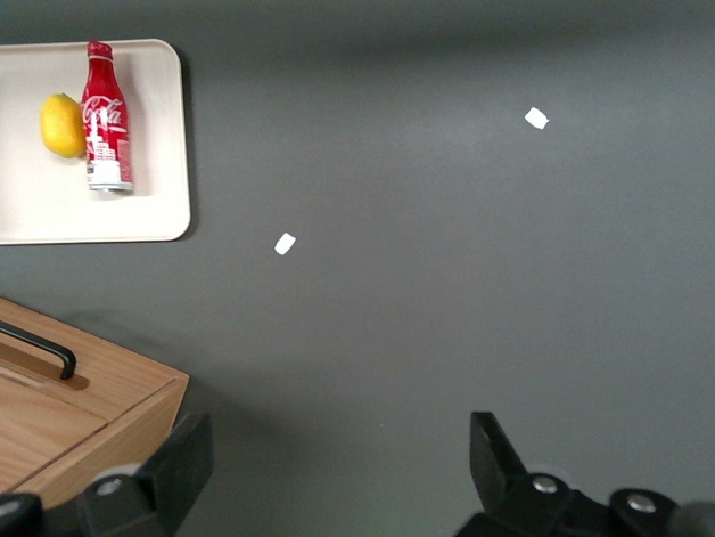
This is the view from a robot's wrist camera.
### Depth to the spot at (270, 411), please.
Approx. 629 mm.

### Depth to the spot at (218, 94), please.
Approx. 596 mm.

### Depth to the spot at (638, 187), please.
Approx. 576 mm.

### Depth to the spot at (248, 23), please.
Approx. 585 mm.

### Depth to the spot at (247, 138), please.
Approx. 598 mm.

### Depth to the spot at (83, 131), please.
Approx. 587 mm.

